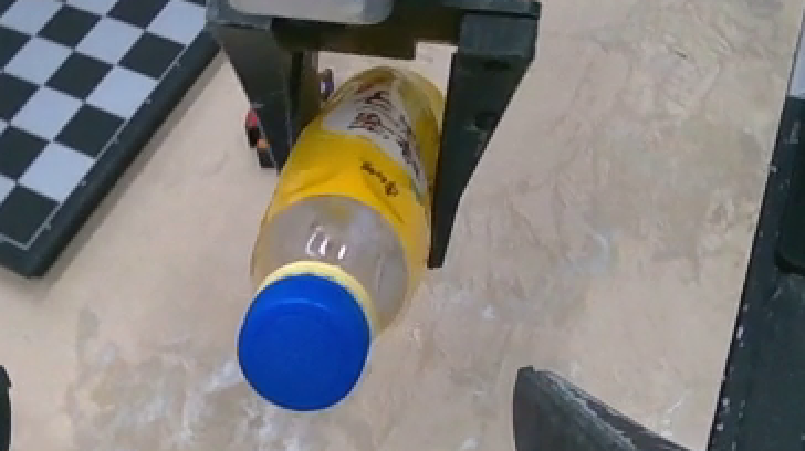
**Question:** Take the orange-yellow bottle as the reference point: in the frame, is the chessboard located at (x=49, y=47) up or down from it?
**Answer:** up

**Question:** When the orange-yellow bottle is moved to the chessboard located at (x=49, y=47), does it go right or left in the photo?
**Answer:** left

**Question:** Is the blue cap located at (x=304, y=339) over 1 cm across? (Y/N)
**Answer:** Y

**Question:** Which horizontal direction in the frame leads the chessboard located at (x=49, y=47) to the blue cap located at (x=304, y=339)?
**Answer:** right

